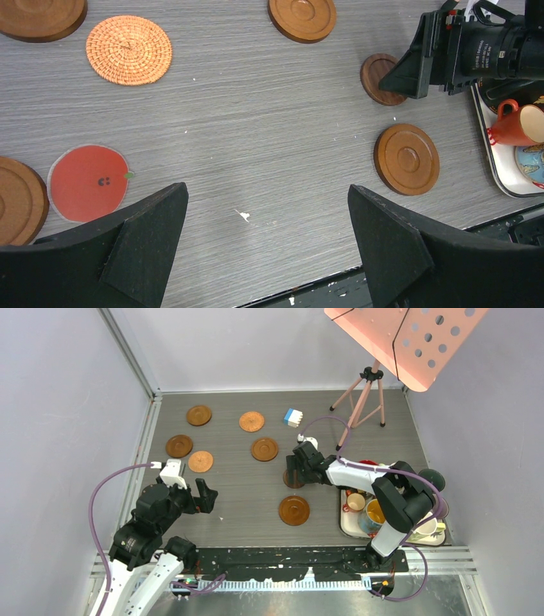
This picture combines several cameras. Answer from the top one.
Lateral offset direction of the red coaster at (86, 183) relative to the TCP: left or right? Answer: Left.
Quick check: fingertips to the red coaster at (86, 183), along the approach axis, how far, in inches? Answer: 3.6 in.
